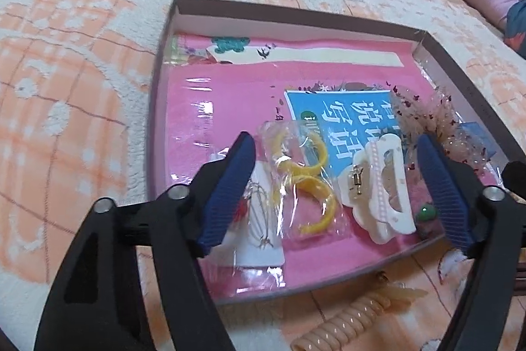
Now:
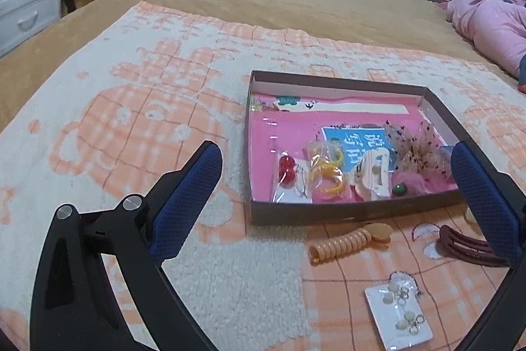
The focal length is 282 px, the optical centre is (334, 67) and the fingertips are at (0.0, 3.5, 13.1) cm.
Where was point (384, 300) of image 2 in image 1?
out of view
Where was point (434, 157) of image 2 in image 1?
[458, 144]
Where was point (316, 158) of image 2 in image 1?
[282, 162]
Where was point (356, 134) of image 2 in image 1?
[339, 102]
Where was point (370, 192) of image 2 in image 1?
[381, 224]
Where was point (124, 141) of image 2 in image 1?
out of view
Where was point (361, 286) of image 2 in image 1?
out of view
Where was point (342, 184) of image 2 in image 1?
[332, 210]
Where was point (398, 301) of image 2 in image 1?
out of view
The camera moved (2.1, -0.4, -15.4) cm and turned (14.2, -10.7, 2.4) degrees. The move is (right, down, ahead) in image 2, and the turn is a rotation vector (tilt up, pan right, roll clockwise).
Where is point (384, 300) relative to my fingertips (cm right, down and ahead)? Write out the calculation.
In image 1: out of view, so can't triangulate
Depth by eye: about 16.2 cm
Right of the camera: about 3.9 cm
Down from the camera: about 18.3 cm
From the fingertips = (right, down, depth) - fingertips = (3.9, 18.3, 16.2) - (0.0, 3.5, 13.1) = (3.9, 14.8, 3.1) cm
Would closing now pinch that exact spot? no
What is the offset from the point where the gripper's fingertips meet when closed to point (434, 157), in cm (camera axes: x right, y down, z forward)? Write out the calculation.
In image 1: (458, 144)
Lens distortion: significant, but it mostly cancels in the depth
Corrected for the turn = (458, 144) rotated by (-14.2, 10.7, -2.4) degrees = (553, 234)
Parallax in x = 553 - 434 = 119 px
Pixels from centre = 553 - 334 = 219 px
Depth = (focal length * move right - pixels from centre * move ahead) / parallax = (282 * 2.1 - 219 * (-15.4)) / 119 = (592.2 - (-3372.6)) / 119 = 3964.8 / 119 = 33.3 cm
Right of the camera: about 12.8 cm
Down from the camera: about 11.6 cm
From the fingertips = (right, down, depth) - fingertips = (12.8, 11.6, 33.3) - (0.0, 3.5, 13.1) = (12.8, 8.1, 20.2) cm
Would closing now pinch that exact spot? no
